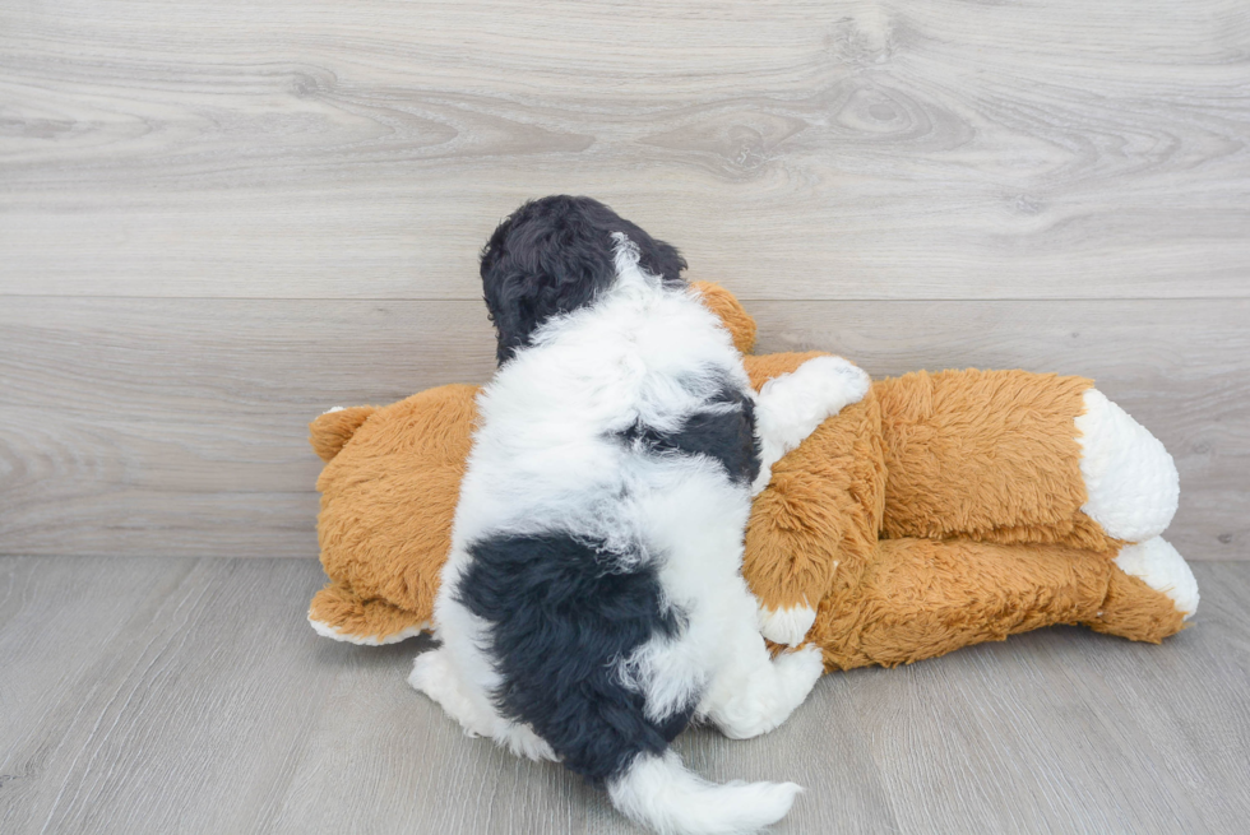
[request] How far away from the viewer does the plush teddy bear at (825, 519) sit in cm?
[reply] 59.0 cm
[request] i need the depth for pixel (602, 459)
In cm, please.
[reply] 50.6 cm
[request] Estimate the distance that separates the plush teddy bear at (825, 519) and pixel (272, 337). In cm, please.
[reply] 38.0 cm
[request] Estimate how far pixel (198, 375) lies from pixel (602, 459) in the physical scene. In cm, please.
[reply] 35.5 cm
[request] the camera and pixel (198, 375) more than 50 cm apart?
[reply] yep
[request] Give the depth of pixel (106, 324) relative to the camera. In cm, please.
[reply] 71.5 cm
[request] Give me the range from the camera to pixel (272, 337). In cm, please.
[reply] 71.3 cm
